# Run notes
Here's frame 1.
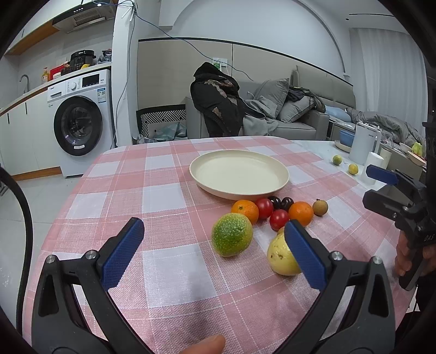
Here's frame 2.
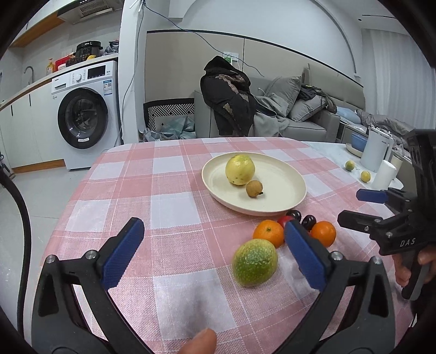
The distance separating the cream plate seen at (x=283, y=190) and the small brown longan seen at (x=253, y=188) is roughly 7.2 cm.
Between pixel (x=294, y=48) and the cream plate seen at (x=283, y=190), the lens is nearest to the cream plate seen at (x=283, y=190).
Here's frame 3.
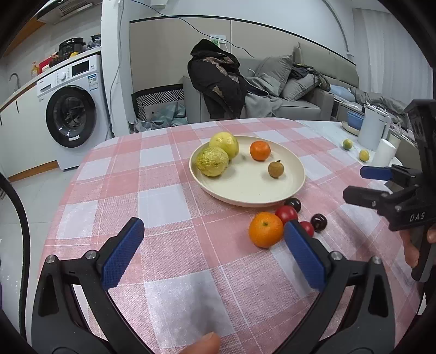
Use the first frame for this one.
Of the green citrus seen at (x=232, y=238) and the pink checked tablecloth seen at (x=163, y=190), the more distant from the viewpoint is the pink checked tablecloth.
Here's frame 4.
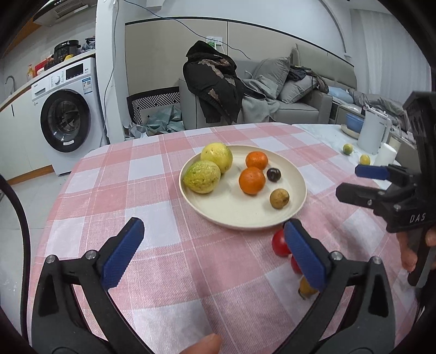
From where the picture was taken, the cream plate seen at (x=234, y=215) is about 22.1 cm away.
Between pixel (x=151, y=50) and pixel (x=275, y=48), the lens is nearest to pixel (x=151, y=50).
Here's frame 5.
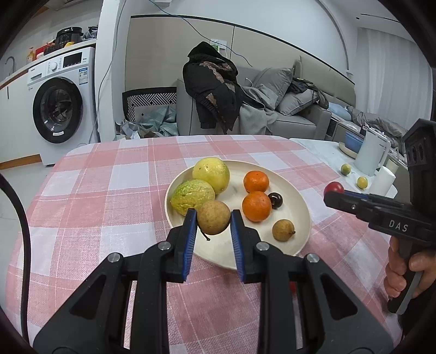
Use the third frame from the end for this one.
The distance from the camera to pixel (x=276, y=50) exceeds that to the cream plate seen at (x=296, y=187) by 132.0 cm.
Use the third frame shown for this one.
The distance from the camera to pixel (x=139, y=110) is 150.4 cm.
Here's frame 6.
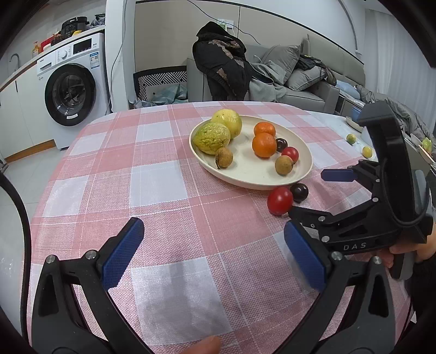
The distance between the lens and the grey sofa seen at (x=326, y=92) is 120.1 cm.
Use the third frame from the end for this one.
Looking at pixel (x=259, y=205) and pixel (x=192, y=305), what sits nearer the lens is pixel (x=192, y=305).
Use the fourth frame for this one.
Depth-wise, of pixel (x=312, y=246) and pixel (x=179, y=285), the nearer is pixel (x=312, y=246).
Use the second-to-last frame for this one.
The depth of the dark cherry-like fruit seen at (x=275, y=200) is 23.1 cm.
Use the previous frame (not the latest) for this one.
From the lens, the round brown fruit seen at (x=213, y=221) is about 11.1 cm away.
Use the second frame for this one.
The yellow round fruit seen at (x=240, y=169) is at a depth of 29.3 cm.
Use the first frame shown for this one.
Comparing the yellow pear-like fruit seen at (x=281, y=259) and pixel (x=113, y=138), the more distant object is pixel (x=113, y=138).
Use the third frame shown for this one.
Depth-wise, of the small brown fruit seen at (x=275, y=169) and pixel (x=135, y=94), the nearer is the small brown fruit seen at (x=275, y=169).
